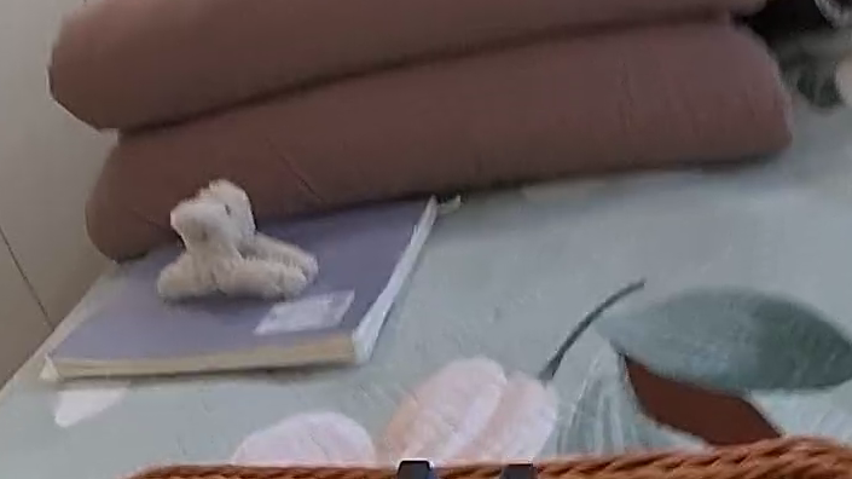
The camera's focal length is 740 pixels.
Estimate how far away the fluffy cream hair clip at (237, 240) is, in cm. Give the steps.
Actual span ~ 7.5 cm
Edges: (237, 186), (237, 298)
Span in pixels = 298 - 186 = 112 px
Distance from the camera = focal length * actual span / span in pixels = 740 * 7.5 / 112 = 49.6 cm
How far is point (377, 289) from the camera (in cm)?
45.4
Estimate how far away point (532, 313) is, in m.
0.418
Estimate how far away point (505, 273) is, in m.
0.463
